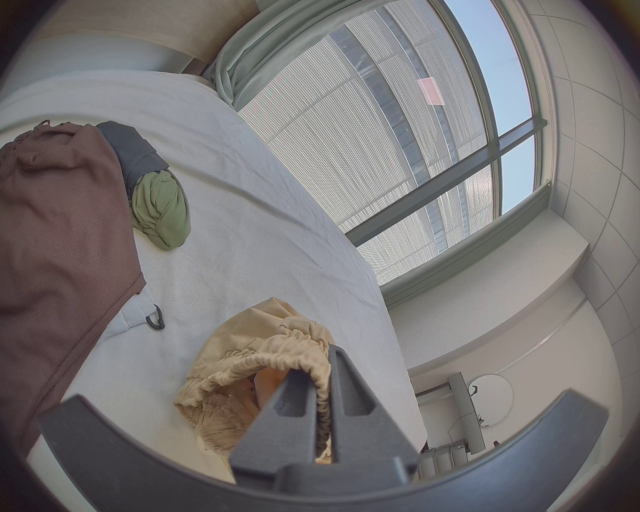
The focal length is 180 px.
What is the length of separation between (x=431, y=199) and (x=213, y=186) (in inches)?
60.30

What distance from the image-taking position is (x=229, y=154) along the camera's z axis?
489 mm

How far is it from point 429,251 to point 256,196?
1860 mm

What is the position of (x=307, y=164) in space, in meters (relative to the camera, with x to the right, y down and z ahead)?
(-0.086, -0.644, 1.168)

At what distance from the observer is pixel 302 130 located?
101.2 centimetres

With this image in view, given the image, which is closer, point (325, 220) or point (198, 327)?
point (198, 327)

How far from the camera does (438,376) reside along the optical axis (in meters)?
1.714

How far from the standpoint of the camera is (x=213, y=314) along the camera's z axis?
0.774 ft

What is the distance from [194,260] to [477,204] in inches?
87.89

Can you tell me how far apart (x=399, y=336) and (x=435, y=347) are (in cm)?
42.5

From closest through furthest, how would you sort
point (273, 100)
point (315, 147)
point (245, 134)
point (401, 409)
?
point (401, 409)
point (245, 134)
point (273, 100)
point (315, 147)

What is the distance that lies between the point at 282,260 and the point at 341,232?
2.978ft

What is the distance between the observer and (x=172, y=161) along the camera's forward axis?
275 mm

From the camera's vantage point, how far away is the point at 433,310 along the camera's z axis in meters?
1.775

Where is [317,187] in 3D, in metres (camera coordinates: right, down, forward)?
(-0.018, -0.519, 1.298)

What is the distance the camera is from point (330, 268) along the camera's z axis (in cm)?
74.5

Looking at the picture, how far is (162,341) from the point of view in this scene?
6.07 inches

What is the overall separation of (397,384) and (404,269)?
1.369 metres

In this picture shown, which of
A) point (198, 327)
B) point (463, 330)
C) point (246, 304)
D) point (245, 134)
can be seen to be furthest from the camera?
point (463, 330)

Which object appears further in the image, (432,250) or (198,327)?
(432,250)

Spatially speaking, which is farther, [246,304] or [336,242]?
[336,242]

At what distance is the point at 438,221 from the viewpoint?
4.995ft

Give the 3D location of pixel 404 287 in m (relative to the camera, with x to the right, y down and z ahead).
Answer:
(0.926, 0.351, 1.849)
